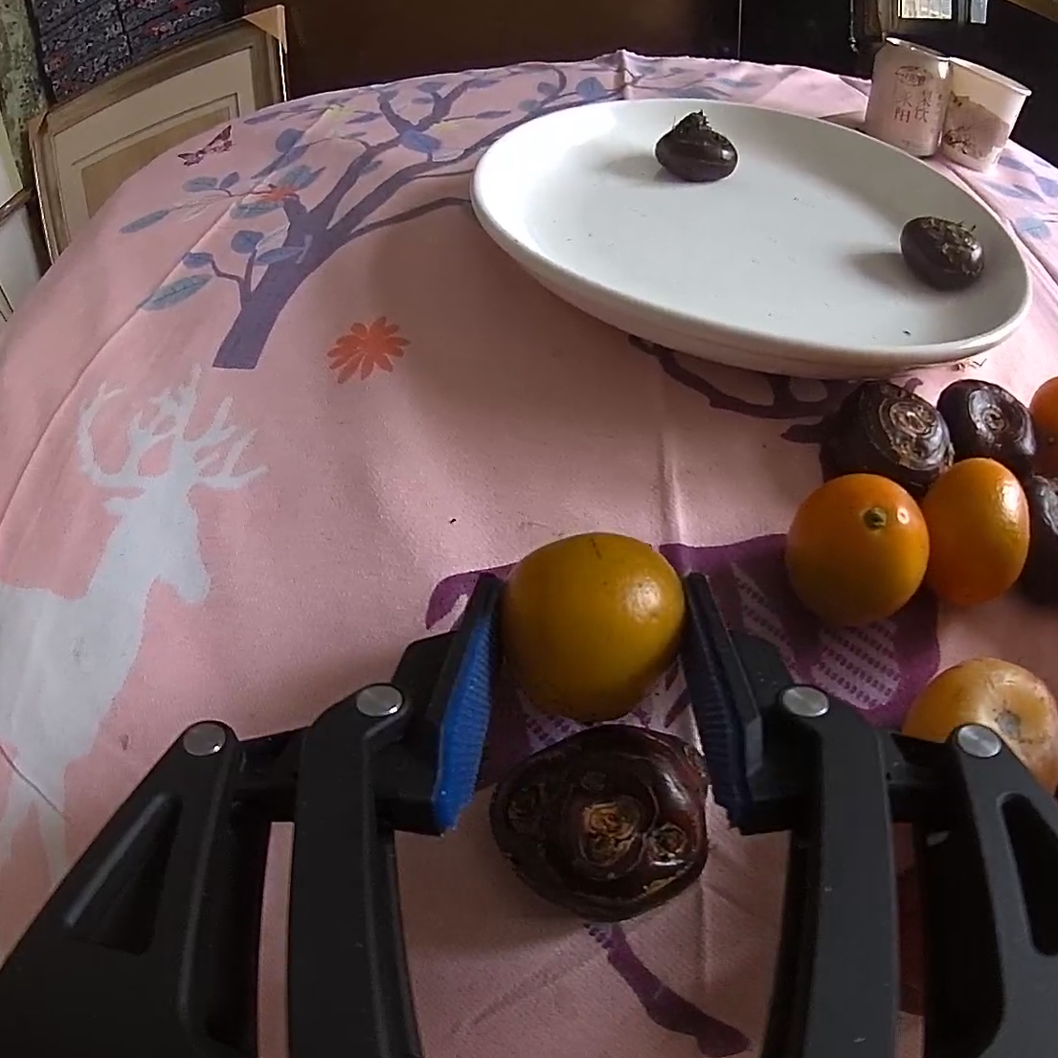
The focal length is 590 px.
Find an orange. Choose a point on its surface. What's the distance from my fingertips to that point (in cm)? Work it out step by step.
Where the fingertips would meet: pixel (588, 599), depth ≈ 13.1 cm
Orange: pixel (592, 626), depth ≈ 9.7 cm
Forward = object depth - fingertip depth = 9.7 - 13.1 = -3.4 cm
Right of the fingertips ≈ 0.1 cm
Down from the fingertips ≈ -0.4 cm
Straight-line distance = √(forward² + right² + down²) = √((-3.4)² + 0.1² + (-0.4)²) = 3.4 cm
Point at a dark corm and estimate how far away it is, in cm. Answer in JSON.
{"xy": [602, 831], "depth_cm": 9.1}
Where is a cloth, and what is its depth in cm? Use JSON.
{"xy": [291, 486], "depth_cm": 16.7}
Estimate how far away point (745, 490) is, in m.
0.167
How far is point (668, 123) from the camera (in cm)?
31.7
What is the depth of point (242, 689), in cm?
12.4
